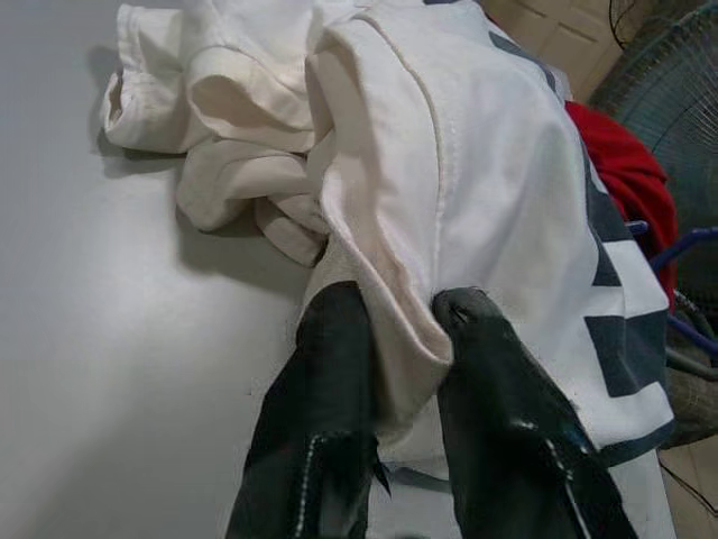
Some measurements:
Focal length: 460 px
measured depth of the surface at <277, 284>: 192 mm
depth reading for the white T-shirt near <448, 168>: 100 mm
